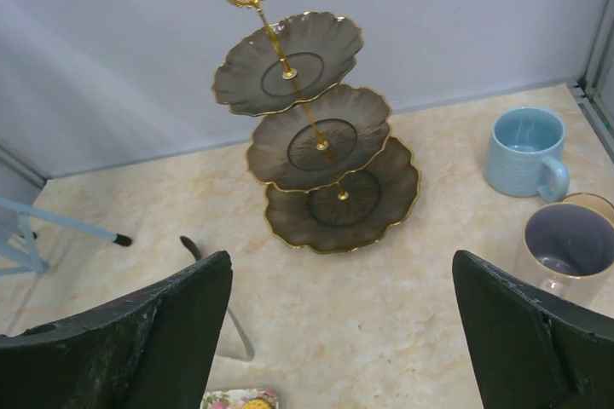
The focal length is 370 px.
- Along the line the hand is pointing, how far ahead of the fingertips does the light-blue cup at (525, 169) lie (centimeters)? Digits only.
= 26.8
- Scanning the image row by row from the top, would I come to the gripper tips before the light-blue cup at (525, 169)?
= no
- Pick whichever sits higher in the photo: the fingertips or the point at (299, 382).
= the fingertips
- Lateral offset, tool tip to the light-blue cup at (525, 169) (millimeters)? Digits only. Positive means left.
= -234
